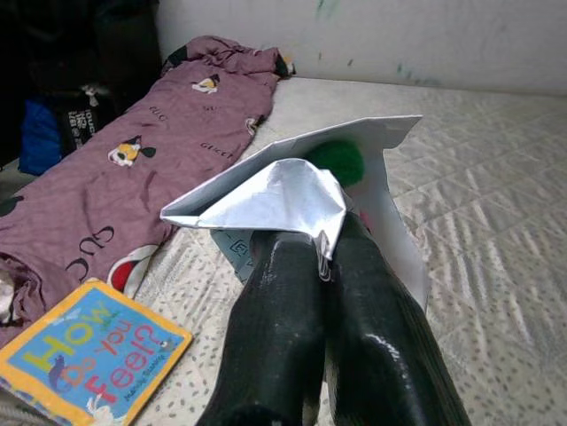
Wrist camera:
farther from lens, the crumpled white wrapper at (284, 192) or point (232, 72) = Point (232, 72).
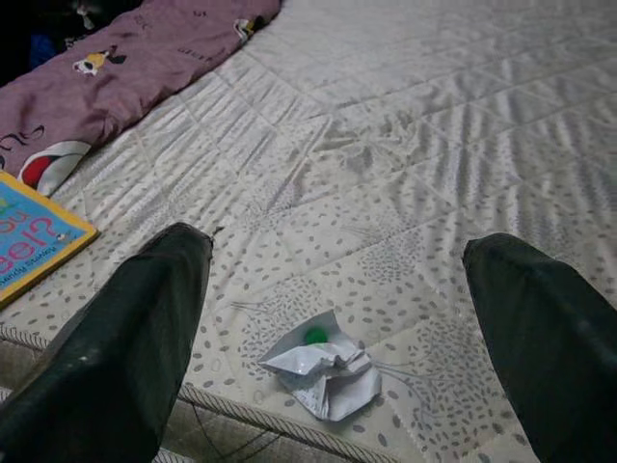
farther from lens, the crumpled white wrapper at (322, 371) or point (521, 397) = The crumpled white wrapper at (322, 371).
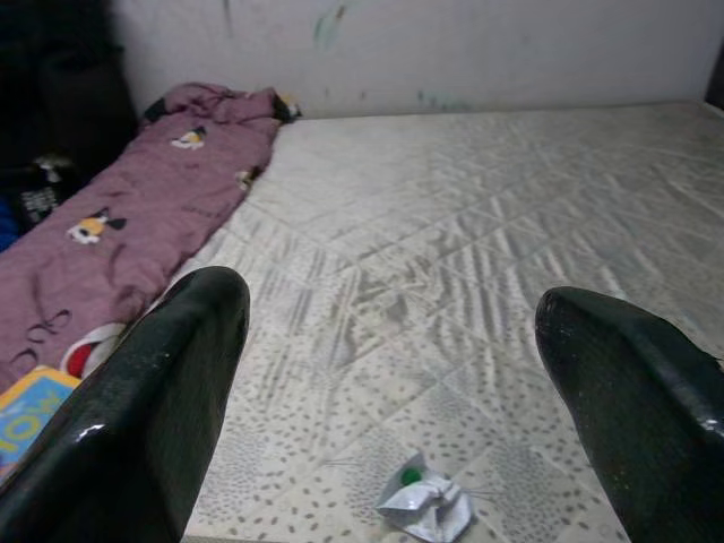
farther from lens, the wrapper at (424, 507) or point (264, 396) = Point (264, 396).
